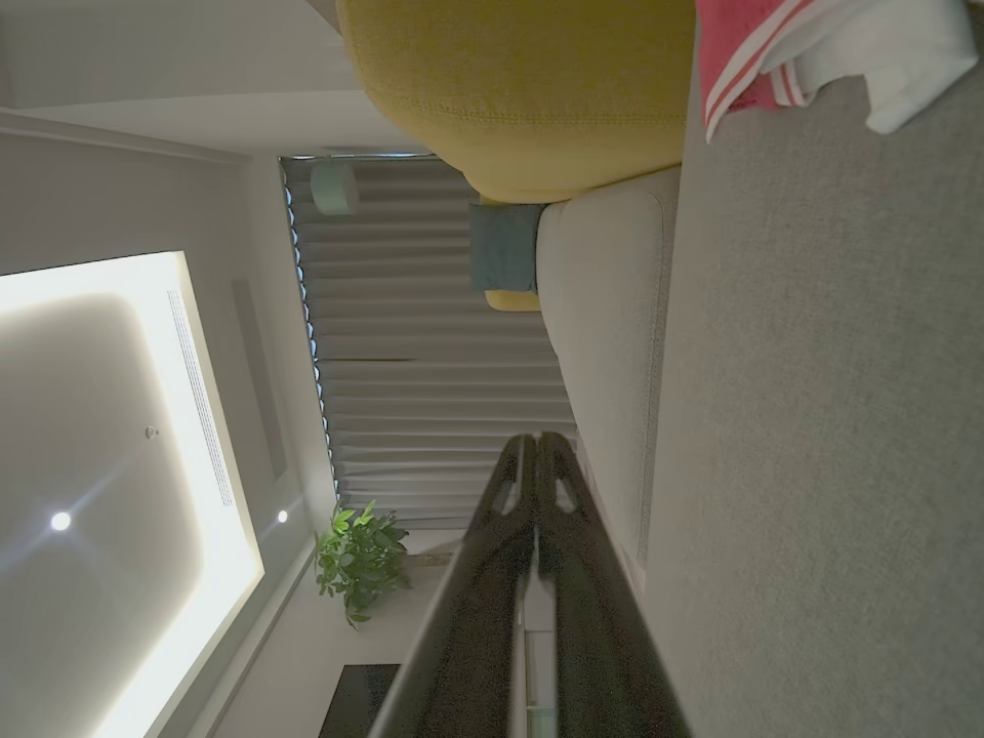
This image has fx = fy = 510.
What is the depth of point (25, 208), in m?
1.881
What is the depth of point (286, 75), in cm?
160.6
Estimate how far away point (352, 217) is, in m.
3.631
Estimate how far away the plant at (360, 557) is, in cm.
376.4
